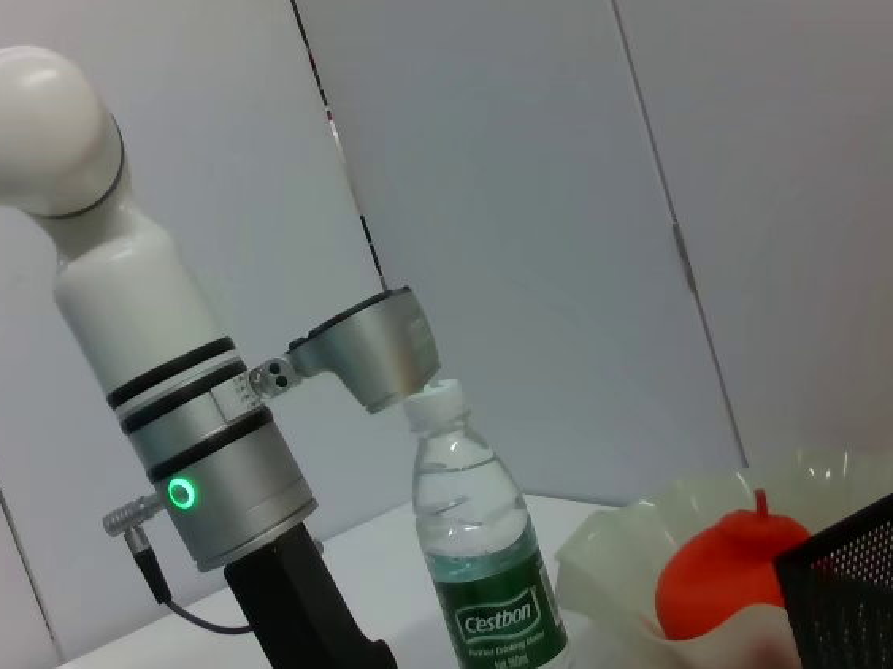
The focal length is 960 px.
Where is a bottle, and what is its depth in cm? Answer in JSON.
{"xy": [475, 530], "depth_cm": 48.6}
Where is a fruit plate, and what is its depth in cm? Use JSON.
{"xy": [613, 561], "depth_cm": 56.7}
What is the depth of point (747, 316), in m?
0.606
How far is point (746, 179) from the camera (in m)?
0.574
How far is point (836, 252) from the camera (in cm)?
53.9
